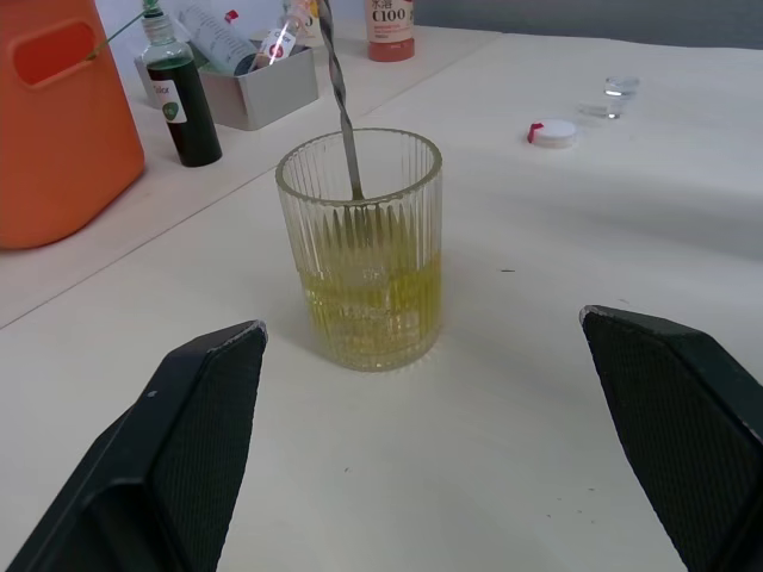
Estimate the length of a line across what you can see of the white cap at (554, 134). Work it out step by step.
Physical span ≈ 3.8 cm
Opposite edges: (528, 134), (576, 134)
Apparent span = 576 − 528 = 48 px
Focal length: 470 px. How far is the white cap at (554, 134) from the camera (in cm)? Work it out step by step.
Depth = focal length × physical span / apparent span = 470 × 3.8 / 48 = 37.2 cm
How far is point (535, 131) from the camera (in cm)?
39.5
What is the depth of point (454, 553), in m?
0.16
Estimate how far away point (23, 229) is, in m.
0.32
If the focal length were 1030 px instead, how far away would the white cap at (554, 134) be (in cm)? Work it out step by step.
Depth = focal length × physical span / apparent span = 1030 × 3.8 / 48 = 81.5 cm
